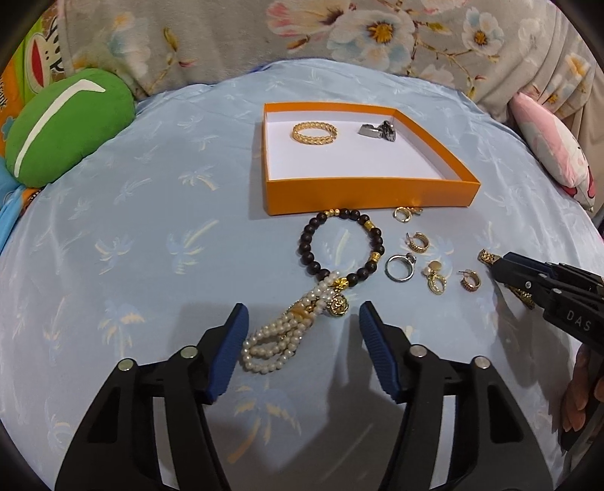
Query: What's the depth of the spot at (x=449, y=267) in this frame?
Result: 150 millimetres
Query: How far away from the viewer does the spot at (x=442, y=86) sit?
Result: 461 millimetres
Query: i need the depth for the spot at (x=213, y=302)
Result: 129 millimetres
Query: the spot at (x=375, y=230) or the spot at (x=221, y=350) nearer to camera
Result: the spot at (x=221, y=350)
